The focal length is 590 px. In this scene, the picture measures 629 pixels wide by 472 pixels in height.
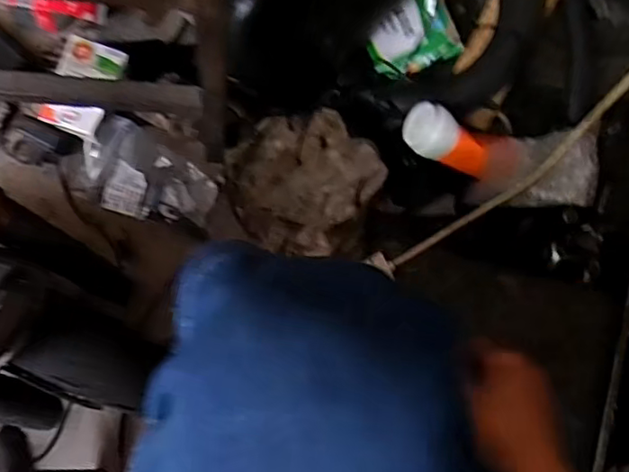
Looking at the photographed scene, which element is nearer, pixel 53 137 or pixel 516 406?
pixel 516 406

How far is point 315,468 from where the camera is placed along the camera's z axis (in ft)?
0.651

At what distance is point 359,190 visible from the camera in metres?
0.688

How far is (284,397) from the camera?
0.197m

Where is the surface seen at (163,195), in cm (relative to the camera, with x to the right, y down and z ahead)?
(-18.1, -4.8, 69.6)

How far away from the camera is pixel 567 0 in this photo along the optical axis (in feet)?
2.396

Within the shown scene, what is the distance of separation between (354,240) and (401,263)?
2.93 inches

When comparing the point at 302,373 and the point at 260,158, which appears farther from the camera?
the point at 260,158

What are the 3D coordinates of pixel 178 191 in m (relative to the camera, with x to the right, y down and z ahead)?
(-0.163, -0.053, 0.699)

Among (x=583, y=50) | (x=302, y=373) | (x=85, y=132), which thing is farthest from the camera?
(x=583, y=50)

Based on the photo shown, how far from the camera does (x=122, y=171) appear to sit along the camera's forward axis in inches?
26.26

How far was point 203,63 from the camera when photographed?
44.6 cm

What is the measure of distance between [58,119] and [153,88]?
18.4cm

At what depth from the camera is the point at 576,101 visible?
73.6cm

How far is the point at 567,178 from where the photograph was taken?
0.712 meters

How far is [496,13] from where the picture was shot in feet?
2.321

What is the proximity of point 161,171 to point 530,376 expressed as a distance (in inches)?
17.44

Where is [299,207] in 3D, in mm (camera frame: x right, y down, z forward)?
(-18, -33, 688)

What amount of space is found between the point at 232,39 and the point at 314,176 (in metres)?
0.186

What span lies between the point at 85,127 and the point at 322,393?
0.556 meters

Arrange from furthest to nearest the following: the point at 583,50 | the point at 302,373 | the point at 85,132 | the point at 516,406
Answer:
the point at 583,50, the point at 85,132, the point at 516,406, the point at 302,373

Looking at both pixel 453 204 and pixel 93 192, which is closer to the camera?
pixel 93 192

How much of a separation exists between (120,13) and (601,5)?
0.586 metres
